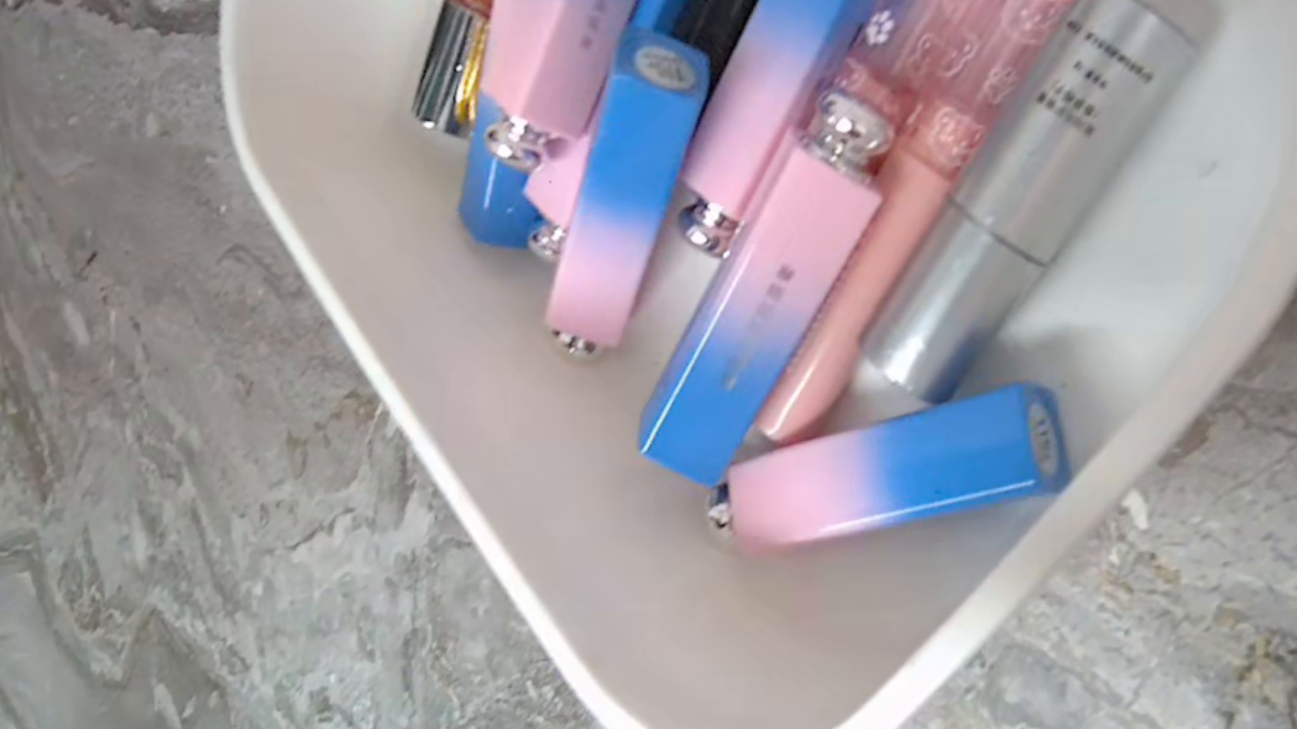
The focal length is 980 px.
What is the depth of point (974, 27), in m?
0.197
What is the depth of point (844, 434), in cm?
20.6
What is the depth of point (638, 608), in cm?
20.5
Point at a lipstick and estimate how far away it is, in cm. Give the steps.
Pixel: (797, 244)
Opposite edges: (668, 466), (869, 110)
Span in pixels = √((869 - 668)² + (466 - 110)²) = 409 px
Physical span ≈ 8.2 cm
Depth = focal length × physical span / span in pixels = 980 × 8.2 / 409 = 19.6 cm
